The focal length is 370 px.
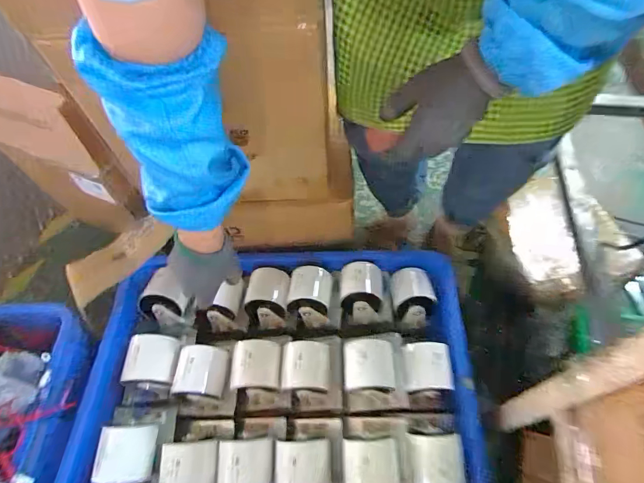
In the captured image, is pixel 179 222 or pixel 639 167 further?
pixel 639 167

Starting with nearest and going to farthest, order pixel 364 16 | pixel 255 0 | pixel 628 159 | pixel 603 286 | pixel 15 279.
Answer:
pixel 255 0 → pixel 364 16 → pixel 603 286 → pixel 15 279 → pixel 628 159

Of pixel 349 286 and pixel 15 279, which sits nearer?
pixel 349 286

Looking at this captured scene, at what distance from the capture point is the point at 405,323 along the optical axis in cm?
67.8

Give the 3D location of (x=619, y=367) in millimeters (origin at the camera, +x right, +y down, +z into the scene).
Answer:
(257, 110, 309)

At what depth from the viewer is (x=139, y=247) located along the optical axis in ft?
2.22

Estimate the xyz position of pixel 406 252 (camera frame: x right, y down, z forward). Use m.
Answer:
(0.165, 0.022, 0.720)

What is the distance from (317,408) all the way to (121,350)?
35.4 centimetres

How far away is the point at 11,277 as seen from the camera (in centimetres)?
98.1

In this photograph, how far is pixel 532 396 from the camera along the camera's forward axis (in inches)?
18.27

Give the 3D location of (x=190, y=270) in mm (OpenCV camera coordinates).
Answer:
(-177, 39, 521)

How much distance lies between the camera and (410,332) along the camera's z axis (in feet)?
2.19

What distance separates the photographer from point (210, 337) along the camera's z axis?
70.3cm

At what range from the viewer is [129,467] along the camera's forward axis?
57.7 centimetres

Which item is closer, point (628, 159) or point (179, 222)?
point (179, 222)

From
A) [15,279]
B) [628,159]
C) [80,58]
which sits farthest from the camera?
[628,159]

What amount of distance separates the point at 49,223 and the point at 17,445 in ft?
2.17

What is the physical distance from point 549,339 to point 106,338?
835 mm

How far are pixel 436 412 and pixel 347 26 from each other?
0.59 m

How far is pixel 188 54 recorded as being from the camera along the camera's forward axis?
31.0 centimetres

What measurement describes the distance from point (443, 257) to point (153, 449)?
1.888 ft

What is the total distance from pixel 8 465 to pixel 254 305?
1.298 ft

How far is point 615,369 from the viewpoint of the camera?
12.30 inches
